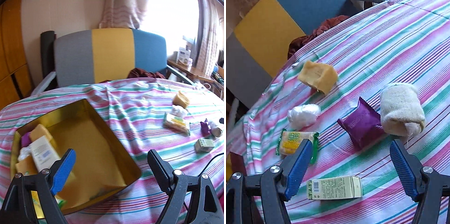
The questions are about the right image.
Camera-wise, the rolled cream cloth located at column 401, row 108 or the snack packet located at column 294, row 142, which is closer?
Answer: the rolled cream cloth
Hey, which is nearer the camera, the small carton located at column 334, row 187 or the yellow block located at column 318, row 76?
Answer: the small carton
Determine the distance from the purple packet located at column 363, row 124 to the white plastic ball located at column 304, row 114. Round it.
Answer: about 5 in
